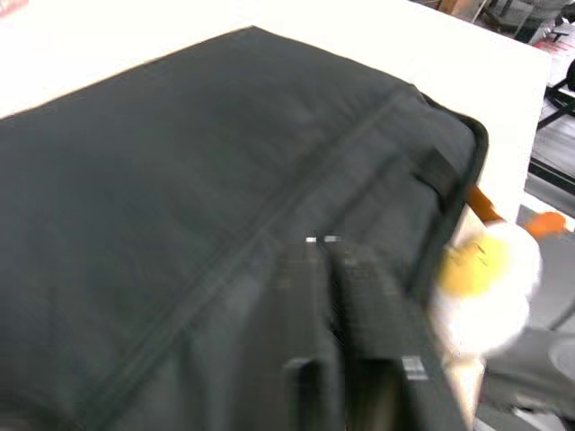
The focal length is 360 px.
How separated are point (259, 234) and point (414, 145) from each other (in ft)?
0.533

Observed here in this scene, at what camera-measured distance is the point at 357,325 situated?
0.061 metres

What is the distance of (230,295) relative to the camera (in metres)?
0.178

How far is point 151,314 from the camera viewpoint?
166 mm

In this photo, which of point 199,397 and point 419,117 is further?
point 419,117

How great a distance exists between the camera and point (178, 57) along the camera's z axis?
34.0 cm

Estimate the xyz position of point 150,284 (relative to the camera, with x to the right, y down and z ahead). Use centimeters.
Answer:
(-6.8, 3.4, 17.4)

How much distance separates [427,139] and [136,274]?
246mm

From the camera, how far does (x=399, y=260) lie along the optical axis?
0.214 m

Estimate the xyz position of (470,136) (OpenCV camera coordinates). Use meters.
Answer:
(0.165, -0.071, 0.318)

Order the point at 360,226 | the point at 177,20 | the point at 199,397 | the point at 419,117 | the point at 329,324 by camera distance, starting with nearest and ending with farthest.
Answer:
the point at 329,324
the point at 199,397
the point at 360,226
the point at 419,117
the point at 177,20

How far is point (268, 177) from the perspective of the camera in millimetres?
231

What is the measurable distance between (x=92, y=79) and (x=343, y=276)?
1.248ft

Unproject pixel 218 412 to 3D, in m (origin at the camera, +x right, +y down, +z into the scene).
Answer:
(-0.029, 0.083, 0.147)

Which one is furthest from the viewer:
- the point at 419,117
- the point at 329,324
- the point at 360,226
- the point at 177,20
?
the point at 177,20

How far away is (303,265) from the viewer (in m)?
0.077

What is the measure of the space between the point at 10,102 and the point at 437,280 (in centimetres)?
38.3

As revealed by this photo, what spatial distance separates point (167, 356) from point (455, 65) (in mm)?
512

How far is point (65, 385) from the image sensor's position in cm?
14.3

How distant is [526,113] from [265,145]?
0.345 m

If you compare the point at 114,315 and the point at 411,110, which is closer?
the point at 114,315

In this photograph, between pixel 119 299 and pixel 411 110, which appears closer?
pixel 119 299

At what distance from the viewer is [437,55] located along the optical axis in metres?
0.500
